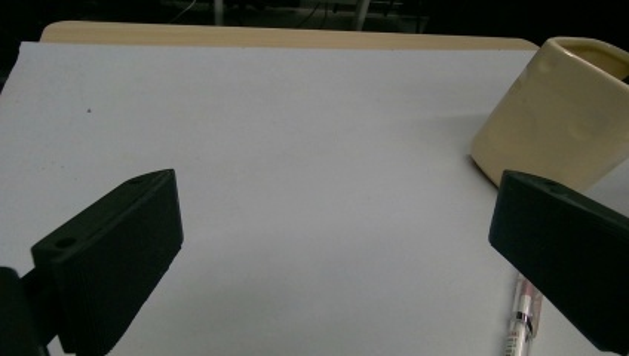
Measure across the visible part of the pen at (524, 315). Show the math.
True size ≈ 1.6 cm
Endpoints: (512, 314), (537, 318)
Size in the image = √((537 - 512)² + (318 - 314)²) = 25 px
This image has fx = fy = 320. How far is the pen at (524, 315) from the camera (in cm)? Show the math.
Depth = focal length · true size / size in the image = 320 · 1.6 / 25 = 20.5 cm
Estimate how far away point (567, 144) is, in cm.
21.6
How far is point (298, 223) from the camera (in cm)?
21.6
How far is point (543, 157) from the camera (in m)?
0.231
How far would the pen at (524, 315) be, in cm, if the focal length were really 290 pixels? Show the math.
Depth = focal length · true size / size in the image = 290 · 1.6 / 25 = 18.6 cm
